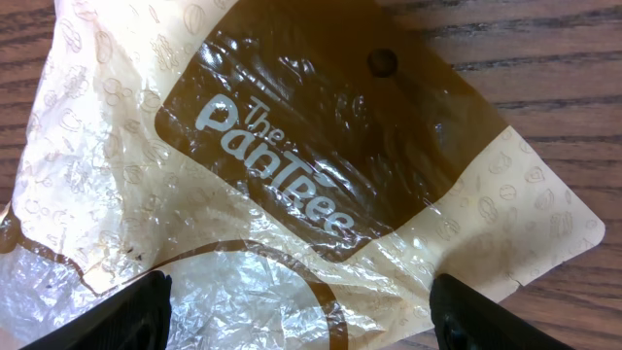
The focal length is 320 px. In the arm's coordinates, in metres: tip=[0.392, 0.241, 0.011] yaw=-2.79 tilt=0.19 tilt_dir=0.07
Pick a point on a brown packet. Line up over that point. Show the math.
Brown packet: pixel (362, 178)
Going straight down, the gripper lands at: (310, 277)
Offset right in the image ~ 0.013 m
Offset up in the image ~ 0.033 m
Image right, in the arm's axes = (cos(yaw), sin(yaw)) = (cos(-2.79), sin(-2.79)) = (-0.939, -0.344)
Image up, in the arm's axes = (-sin(yaw), cos(yaw)) = (0.344, -0.939)
Move = offset right * image right + offset up * image up = 0.013 * (-0.939, -0.344) + 0.033 * (0.344, -0.939) = (-0.001, -0.035) m
New position = tip + move = (0.392, 0.241) + (-0.001, -0.035) = (0.391, 0.206) m
Distance to move = sqrt((-0.001)**2 + (-0.035)**2) = 0.035 m
Lined up to begin with (within 0.02 m)? 0.035 >= 0.02, so no
